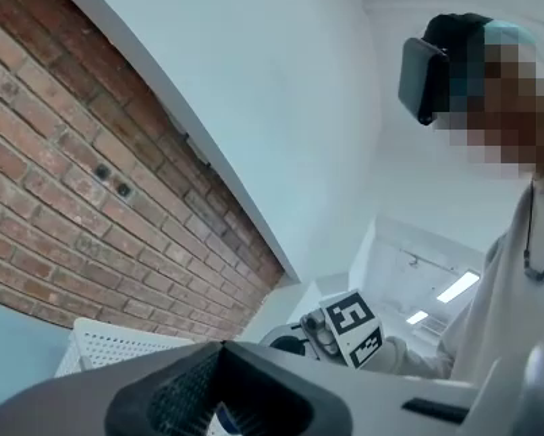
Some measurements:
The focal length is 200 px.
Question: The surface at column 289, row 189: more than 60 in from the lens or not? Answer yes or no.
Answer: No.

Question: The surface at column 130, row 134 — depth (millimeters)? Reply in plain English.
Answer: The z-distance from the camera to the surface at column 130, row 134 is 421 mm.

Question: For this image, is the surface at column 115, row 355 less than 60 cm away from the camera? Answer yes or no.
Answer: Yes.

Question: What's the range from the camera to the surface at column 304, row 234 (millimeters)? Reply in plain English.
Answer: Along the camera's viewing axis, the surface at column 304, row 234 is 1053 mm out.

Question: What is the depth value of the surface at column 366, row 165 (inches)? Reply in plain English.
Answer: From where the picture was taken, the surface at column 366, row 165 is about 66.3 in away.

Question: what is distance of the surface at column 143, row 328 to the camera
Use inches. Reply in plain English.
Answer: The z-distance from the camera to the surface at column 143, row 328 is 22.5 in.

